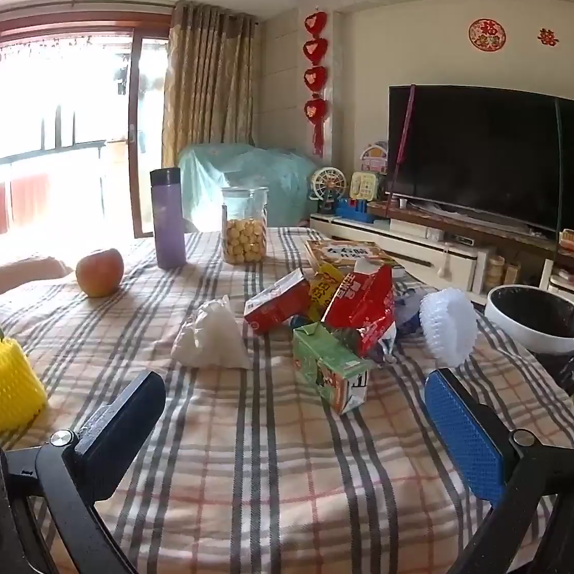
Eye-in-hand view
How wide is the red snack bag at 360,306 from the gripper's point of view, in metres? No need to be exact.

Around 0.06 m.

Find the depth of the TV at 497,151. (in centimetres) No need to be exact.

Around 128 cm.

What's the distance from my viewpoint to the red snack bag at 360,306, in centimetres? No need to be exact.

Around 26 cm.

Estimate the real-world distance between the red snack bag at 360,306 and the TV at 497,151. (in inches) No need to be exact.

Around 62 in.

